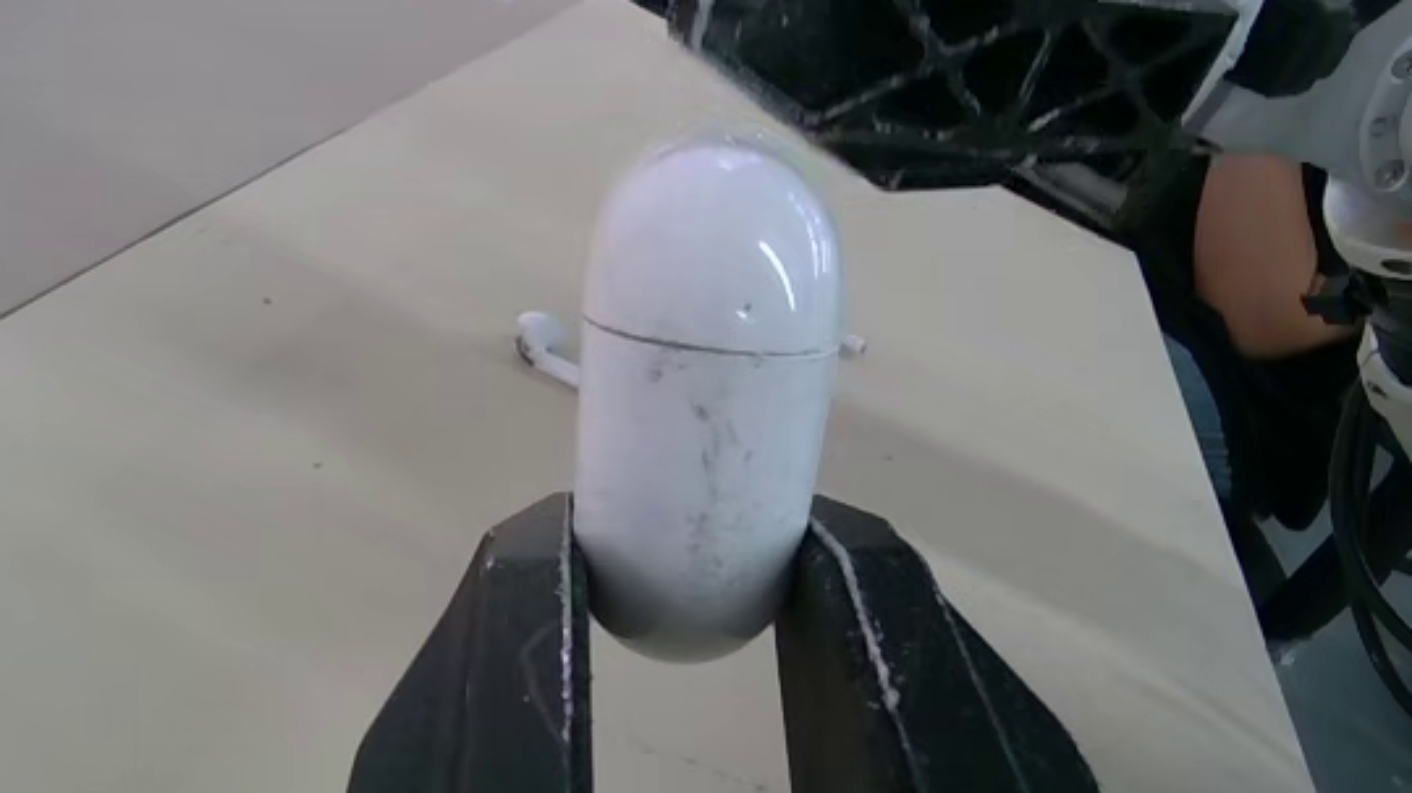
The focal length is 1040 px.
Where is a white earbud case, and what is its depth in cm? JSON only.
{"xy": [706, 396], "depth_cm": 7.9}
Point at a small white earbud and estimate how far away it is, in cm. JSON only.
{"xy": [543, 341], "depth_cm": 31.6}
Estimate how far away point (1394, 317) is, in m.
0.247
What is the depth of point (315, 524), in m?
0.233
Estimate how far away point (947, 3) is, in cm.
9.4
